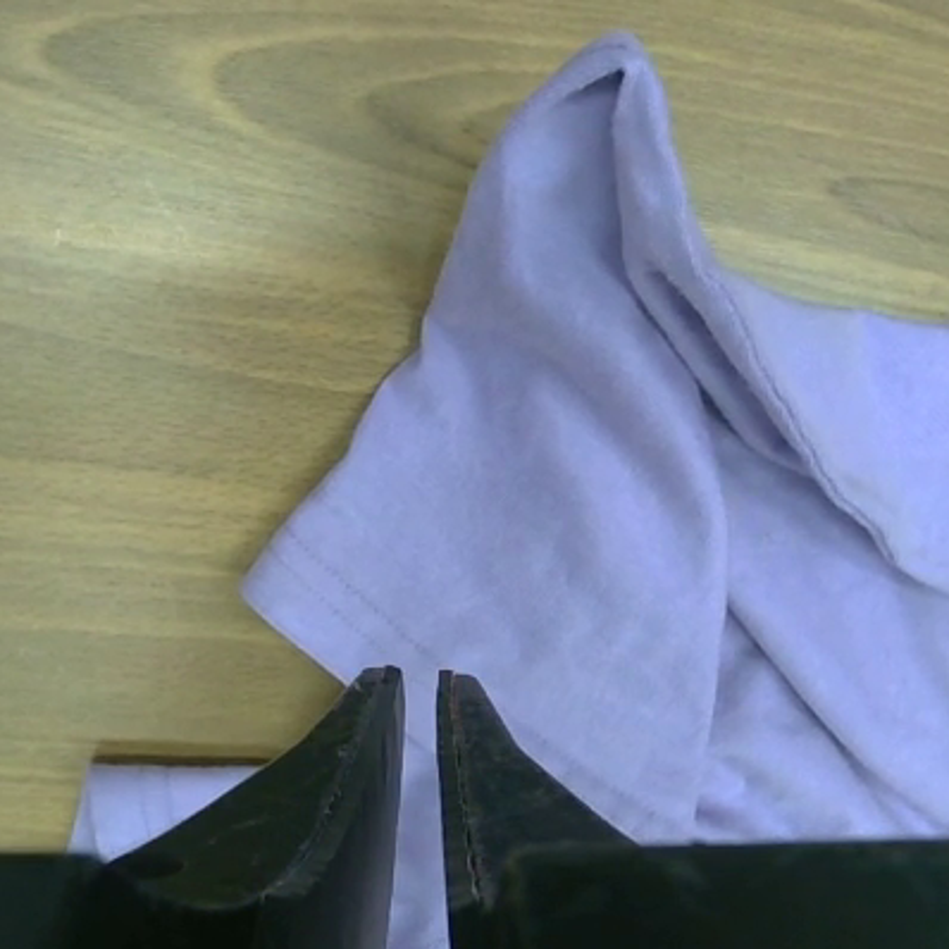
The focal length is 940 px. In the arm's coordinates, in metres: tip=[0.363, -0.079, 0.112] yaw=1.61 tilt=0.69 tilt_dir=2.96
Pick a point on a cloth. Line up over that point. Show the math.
Cloth: pixel (790, 571)
Where the gripper would land: (367, 573)
Error right in the picture ~ 0.117 m
Error up in the picture ~ -0.005 m
Picture right, in the arm's axes = (cos(yaw), sin(yaw)) = (cos(1.61), sin(1.61)) = (-0.039, 0.999)
Picture up, in the arm's axes = (-sin(yaw), cos(yaw)) = (-0.999, -0.039)
Move = error right * picture right + error up * picture up = 0.117 * (-0.039, 0.999) + (-0.005) * (-0.999, -0.039) = (0.000, 0.117) m
Target = tip + move = (0.363, -0.079) + (0.000, 0.117) = (0.363, 0.038) m
Distance to move = sqrt(0.000**2 + 0.117**2) = 0.117 m
Lined up already (within 0.02 m)? 0.117 >= 0.02, so no
